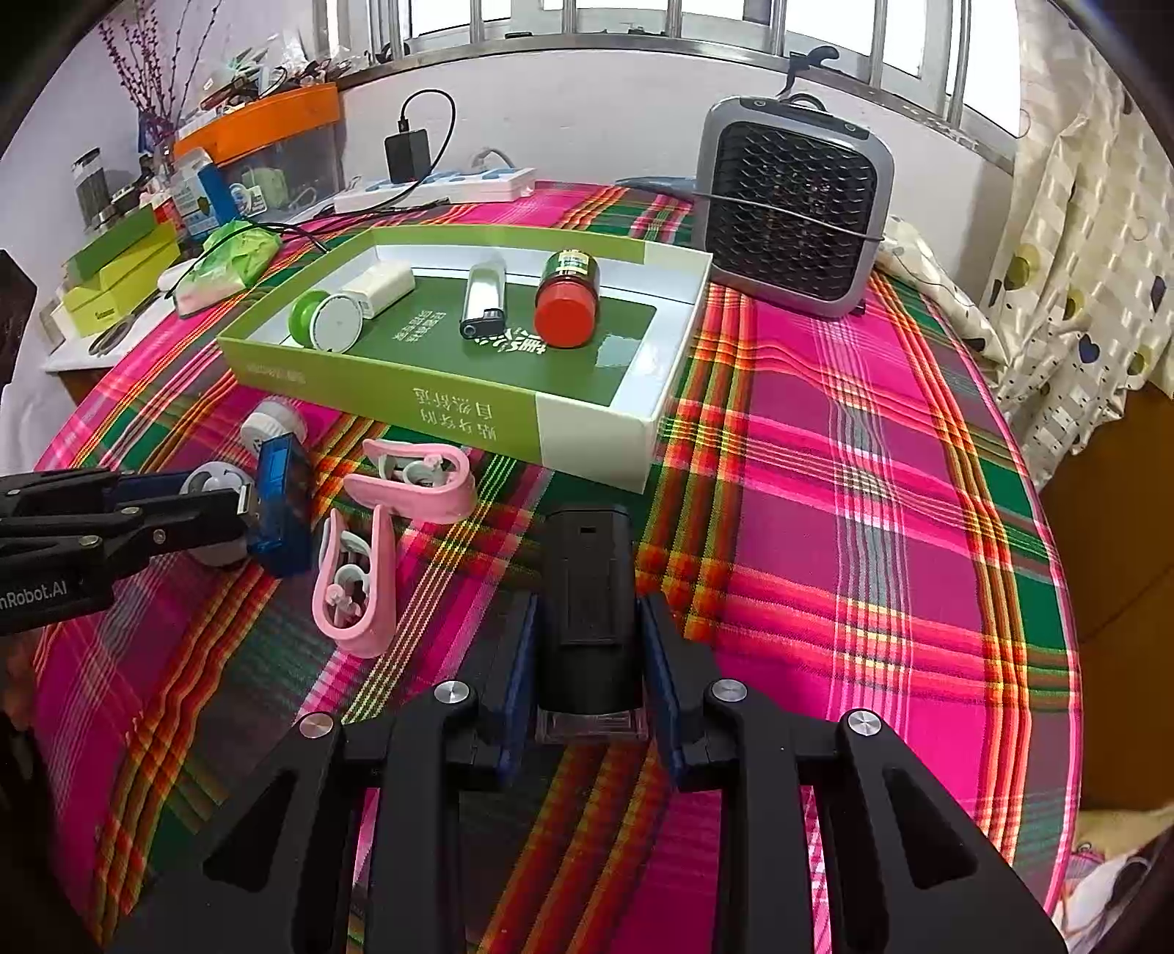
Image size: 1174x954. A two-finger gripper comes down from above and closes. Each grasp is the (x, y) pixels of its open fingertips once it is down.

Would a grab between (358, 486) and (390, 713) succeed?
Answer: No

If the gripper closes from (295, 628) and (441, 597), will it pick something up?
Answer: Yes

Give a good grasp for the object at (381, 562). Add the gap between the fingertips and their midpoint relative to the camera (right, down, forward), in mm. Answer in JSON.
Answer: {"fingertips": [[305, 594], [430, 576]], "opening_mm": 45, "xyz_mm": [-69, 29, 127]}

